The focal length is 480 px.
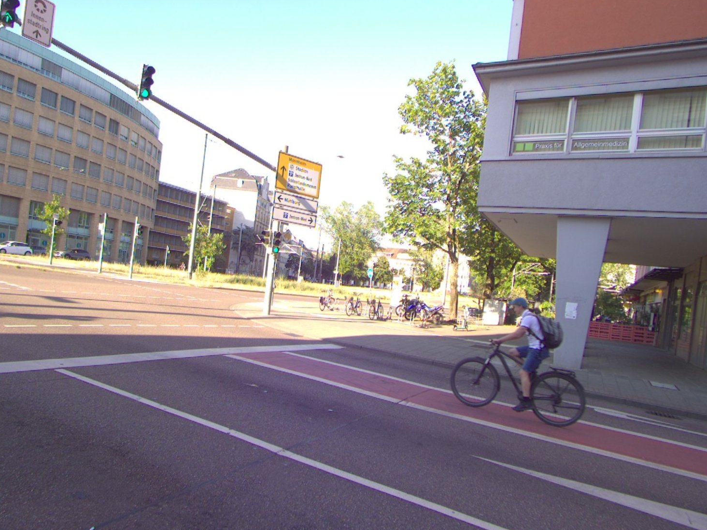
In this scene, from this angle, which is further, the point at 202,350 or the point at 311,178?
the point at 311,178

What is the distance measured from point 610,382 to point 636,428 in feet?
14.3

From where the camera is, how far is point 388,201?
28.0m

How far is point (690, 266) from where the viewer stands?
2202 centimetres

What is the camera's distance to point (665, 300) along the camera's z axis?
29884 mm

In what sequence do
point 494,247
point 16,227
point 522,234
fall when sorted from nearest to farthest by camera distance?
point 522,234 → point 494,247 → point 16,227

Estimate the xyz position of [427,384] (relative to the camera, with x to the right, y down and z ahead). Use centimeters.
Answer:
(137, 217, 904)

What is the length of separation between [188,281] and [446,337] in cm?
2042

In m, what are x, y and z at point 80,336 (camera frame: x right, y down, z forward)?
(-4.85, 1.21, 8.07)

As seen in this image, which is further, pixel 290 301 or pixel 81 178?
pixel 81 178

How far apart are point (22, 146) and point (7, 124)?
286 centimetres

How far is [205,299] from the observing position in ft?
69.6

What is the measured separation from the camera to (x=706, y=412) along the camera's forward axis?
9.66 meters

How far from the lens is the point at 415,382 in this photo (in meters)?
9.00

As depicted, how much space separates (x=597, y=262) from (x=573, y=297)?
3.51 ft

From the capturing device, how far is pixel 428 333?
20.1 metres

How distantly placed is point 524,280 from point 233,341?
66.9m

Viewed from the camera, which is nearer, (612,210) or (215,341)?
(215,341)

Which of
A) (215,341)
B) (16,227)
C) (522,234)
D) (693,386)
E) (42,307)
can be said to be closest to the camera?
(215,341)

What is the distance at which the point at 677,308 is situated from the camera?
25810mm

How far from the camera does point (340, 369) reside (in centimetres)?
901

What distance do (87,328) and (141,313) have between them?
3939mm

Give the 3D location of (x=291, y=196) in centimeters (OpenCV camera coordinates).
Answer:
(-238, -247, 1797)
